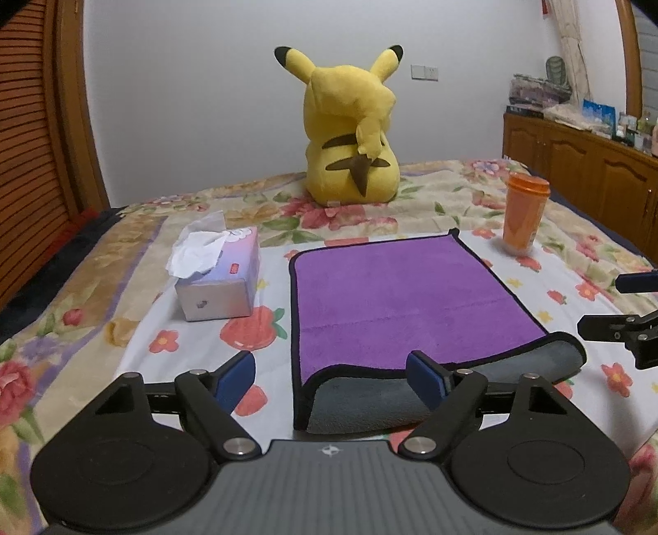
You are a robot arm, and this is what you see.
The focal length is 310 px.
How much distance separates the camera from the small light switch located at [420, 72]? No need to be exact.
=> Its depth is about 137 centimetres.
Estimate depth: the low wooden cabinet located at [576, 160]. No need to be exact.
=> Approximately 107 centimetres.
Judge whether the bed located at [460, 193] lies more than 47 centimetres away from the camera. Return a boolean.
=> true
Is the point at [292, 238] nearer the camera than the point at [297, 121], or is it the reverse?
=> The point at [292, 238], by the look of it.
Which one's nearer, the plain white wall located at [205, 82] or the point at [405, 354]?
=> Looks like the point at [405, 354].
Need the camera-distance difference: the point at [107, 239] minus the point at [473, 315]. No need to be exact.
=> Close to 24 centimetres.
What is the distance between the camera and the point at [577, 173]? No need to be exact.
=> 108 centimetres from the camera.
